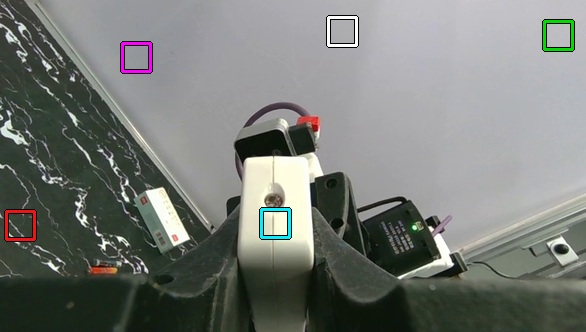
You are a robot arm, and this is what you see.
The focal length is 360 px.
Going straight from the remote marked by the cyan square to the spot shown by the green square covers 78.8 cm.
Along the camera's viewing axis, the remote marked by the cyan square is 9.5 cm out.
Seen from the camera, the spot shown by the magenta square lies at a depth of 75.0 cm.
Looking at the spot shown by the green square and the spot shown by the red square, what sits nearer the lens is the spot shown by the red square.
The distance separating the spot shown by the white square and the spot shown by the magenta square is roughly 43.2 cm.
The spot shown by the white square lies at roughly 68.8 cm from the camera.
